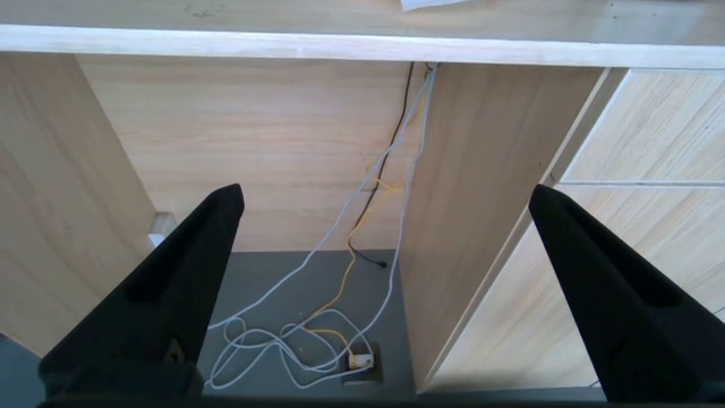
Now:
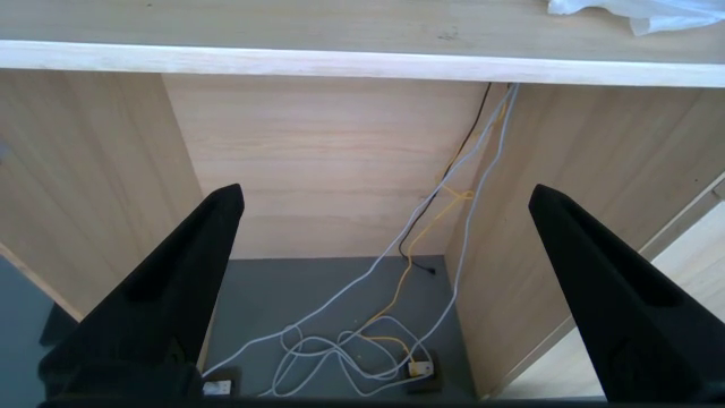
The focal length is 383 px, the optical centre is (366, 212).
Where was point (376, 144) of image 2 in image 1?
[307, 136]
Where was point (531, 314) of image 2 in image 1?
[445, 305]
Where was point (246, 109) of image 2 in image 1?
[171, 101]
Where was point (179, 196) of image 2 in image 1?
[108, 187]
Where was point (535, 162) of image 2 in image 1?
[446, 151]
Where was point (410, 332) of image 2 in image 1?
[353, 325]
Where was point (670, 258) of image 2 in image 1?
[525, 242]
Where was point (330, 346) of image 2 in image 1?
[271, 338]
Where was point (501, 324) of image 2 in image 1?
[428, 317]
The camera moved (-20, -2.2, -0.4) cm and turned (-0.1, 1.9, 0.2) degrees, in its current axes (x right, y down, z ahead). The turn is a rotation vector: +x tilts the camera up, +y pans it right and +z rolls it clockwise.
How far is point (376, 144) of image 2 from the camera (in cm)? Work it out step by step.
In image 1: (307, 136)
Lens distortion: small
With the camera's turn undone = (307, 136) rotated by (0.1, -1.9, -0.2) degrees = (294, 135)
Disparity in x = 294 - 376 = -82 px
Pixels from centre = 294 - 366 = -72 px
Depth = (focal length × move right - pixels from centre × move ahead) / disparity = (383 × (-20) - (-72) × (-0.4)) / (-82) = (-7660 - 28.8) / (-82) = -7688.8 / (-82) = 93.8 cm
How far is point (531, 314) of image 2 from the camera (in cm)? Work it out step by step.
In image 1: (445, 305)
Lens distortion: small
With the camera's turn undone = (445, 305) rotated by (0.1, -1.9, -0.2) degrees = (432, 303)
Disparity in x = 432 - 531 = -99 px
Pixels from centre = 432 - 366 = 66 px
Depth = (focal length × move right - pixels from centre × move ahead) / disparity = (383 × (-20) - 66 × (-0.4)) / (-99) = (-7660 - (-26.4)) / (-99) = -7633.6 / (-99) = 77.1 cm
